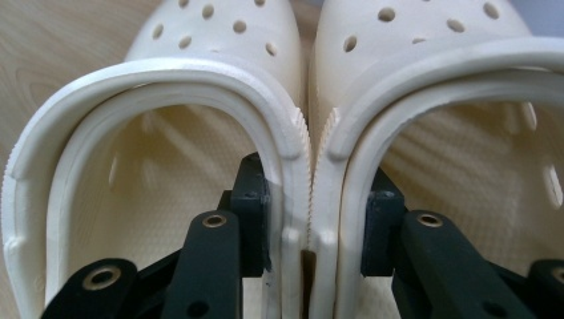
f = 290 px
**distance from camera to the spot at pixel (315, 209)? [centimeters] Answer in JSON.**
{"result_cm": 8.0}

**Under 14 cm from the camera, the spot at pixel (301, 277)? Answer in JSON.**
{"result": true}

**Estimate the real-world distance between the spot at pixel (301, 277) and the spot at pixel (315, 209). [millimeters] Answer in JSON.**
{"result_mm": 22}

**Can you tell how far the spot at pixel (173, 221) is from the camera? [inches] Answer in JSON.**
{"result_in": 6.8}

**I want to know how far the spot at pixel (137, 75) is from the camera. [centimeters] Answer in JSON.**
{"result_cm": 7.3}

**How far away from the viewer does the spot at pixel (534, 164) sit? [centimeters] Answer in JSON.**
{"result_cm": 14.0}

